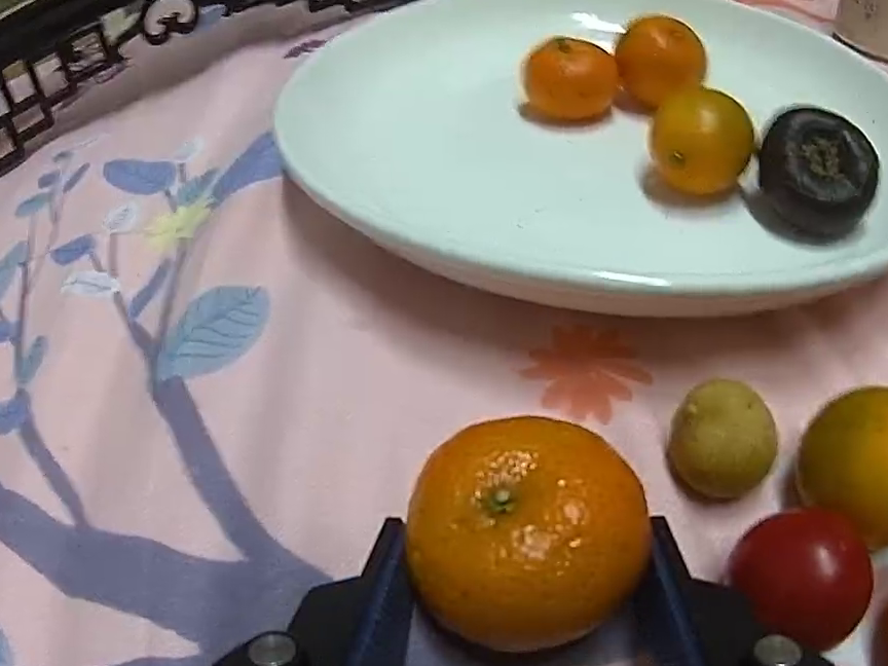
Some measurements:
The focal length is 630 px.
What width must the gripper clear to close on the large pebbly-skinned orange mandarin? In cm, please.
I'd put it at 4 cm.

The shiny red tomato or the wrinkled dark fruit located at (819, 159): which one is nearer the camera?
The shiny red tomato is nearer.

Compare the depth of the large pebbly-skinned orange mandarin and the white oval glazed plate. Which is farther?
The white oval glazed plate is farther.

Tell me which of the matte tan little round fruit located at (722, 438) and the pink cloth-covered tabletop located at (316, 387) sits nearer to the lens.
Closer: the matte tan little round fruit

